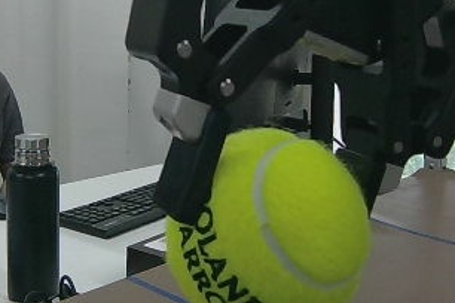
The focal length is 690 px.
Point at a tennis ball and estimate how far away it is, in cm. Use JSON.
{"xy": [269, 262], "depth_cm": 19.6}
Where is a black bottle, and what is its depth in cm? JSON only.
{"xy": [31, 177], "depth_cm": 92.0}
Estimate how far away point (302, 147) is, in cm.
21.2
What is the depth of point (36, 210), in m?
0.928
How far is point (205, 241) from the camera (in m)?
0.201
